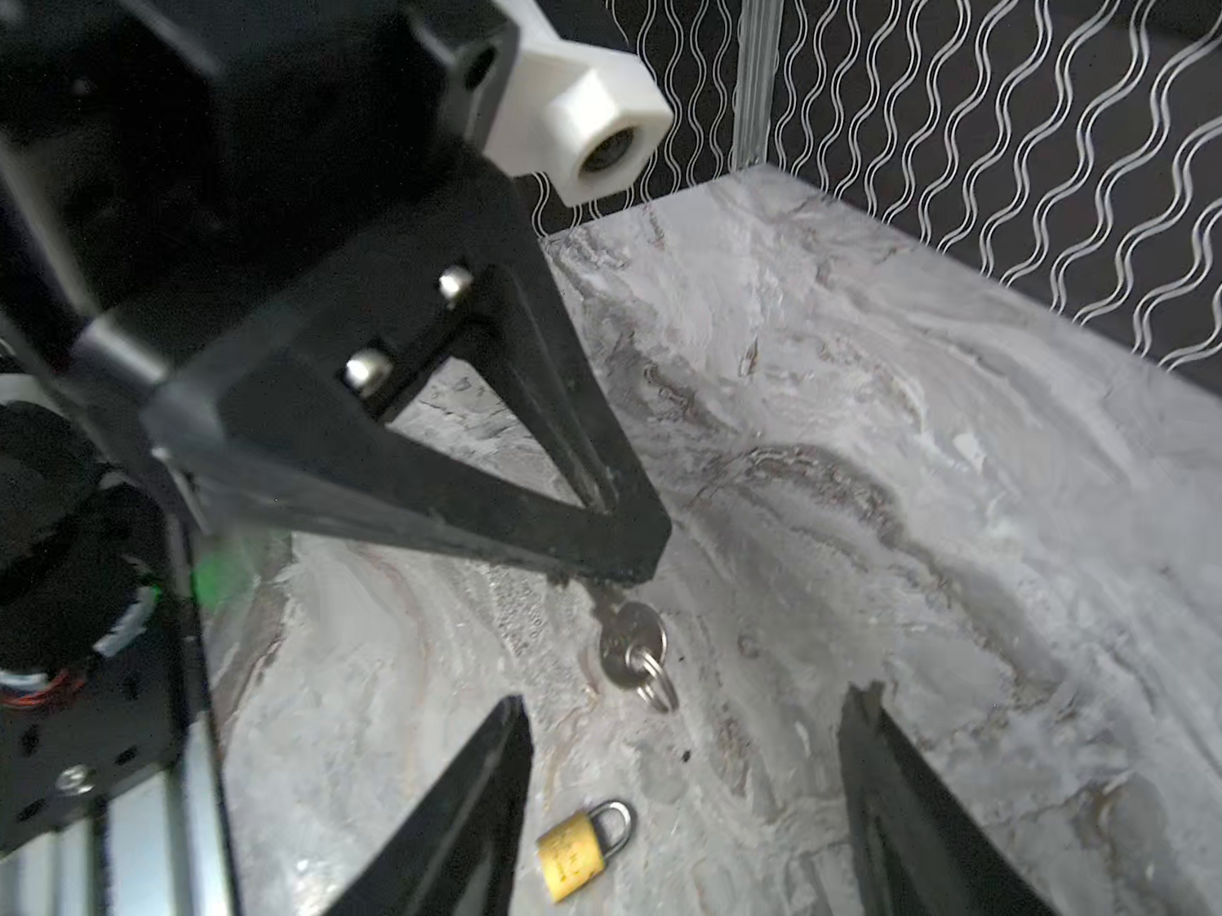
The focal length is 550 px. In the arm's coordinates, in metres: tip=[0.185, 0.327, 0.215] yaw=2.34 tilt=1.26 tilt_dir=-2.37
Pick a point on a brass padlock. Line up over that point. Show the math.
Brass padlock: at (572, 852)
Spot straight below the gripper: (678, 899)
Gap right in the image ≈ -0.048 m
Gap up in the image ≈ 0.014 m
Image right, in the arm's axes = (cos(yaw), sin(yaw)) = (cos(2.34), sin(2.34)) = (-0.696, 0.718)
Image up, in the arm's axes = (-sin(yaw), cos(yaw)) = (-0.718, -0.696)
Move = gap right · image right + gap up · image up = -0.048 · (-0.696, 0.718) + 0.014 · (-0.718, -0.696) = (0.023, -0.044) m
New position = tip + move = (0.185, 0.327) + (0.023, -0.044) = (0.208, 0.283) m
Length of the move = √(0.023² + (-0.044)²) = 0.050 m
Already lined up (within 0.02 m)? 0.050 ≥ 0.02, so no
